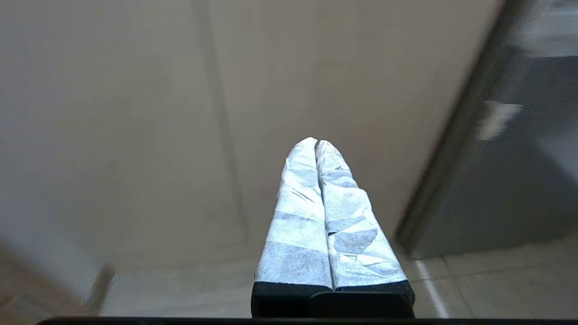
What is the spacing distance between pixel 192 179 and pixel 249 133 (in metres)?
0.236

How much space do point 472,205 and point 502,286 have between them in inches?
14.78

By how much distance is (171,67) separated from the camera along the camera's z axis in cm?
58.8

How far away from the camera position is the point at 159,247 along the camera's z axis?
3.493 feet

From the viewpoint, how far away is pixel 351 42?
576 millimetres

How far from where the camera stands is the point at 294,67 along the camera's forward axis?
605 mm

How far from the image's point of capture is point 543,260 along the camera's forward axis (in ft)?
3.318

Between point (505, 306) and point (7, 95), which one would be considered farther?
point (505, 306)

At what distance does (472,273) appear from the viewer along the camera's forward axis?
3.248 feet

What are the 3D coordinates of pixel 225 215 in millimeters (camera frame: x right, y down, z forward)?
(-212, 167, 958)

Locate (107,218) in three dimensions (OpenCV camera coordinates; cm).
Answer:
(-58.0, 17.0, 91.9)

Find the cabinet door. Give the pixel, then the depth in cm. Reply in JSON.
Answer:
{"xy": [136, 113], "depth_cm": 65.6}

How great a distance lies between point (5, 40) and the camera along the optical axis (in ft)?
1.738

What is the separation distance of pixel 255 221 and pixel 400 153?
1.680 feet

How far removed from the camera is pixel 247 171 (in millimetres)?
813

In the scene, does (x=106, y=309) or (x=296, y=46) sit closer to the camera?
(x=296, y=46)

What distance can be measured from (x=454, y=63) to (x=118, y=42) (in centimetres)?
68.0
